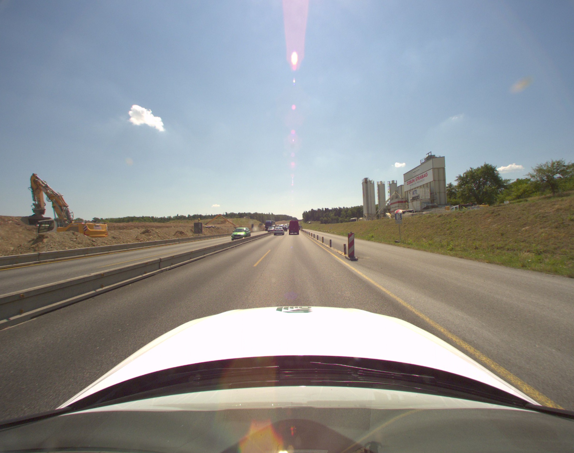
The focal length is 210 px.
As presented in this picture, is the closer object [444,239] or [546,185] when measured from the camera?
[444,239]

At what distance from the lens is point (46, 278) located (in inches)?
268

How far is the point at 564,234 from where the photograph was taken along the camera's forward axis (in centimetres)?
1005

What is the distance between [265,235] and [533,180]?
5470 centimetres

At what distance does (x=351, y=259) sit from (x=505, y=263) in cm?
610

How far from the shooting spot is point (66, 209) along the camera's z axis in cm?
2291

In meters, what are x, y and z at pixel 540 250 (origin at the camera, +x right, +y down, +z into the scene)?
(11.62, 1.14, 10.00)

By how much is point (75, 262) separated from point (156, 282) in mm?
7744

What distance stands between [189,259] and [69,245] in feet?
45.6

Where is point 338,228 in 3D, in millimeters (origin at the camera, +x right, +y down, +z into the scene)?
(13138, 826, 58855)

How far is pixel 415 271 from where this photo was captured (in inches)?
282

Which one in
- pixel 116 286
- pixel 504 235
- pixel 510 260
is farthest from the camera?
pixel 504 235

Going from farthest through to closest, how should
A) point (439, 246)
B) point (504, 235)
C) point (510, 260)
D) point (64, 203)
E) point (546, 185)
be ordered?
point (546, 185), point (64, 203), point (439, 246), point (504, 235), point (510, 260)

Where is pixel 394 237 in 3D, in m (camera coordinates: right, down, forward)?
(11.46, 1.31, 23.81)

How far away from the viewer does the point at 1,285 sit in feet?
20.0

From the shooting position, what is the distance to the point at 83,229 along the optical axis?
21.4 metres

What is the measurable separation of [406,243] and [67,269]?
21.2 metres

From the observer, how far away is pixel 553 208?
1220cm

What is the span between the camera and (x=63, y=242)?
52.6 ft

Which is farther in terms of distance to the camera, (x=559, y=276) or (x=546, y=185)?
(x=546, y=185)

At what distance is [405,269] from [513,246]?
871 centimetres

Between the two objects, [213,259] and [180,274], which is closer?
[180,274]

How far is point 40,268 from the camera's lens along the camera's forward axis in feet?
28.7
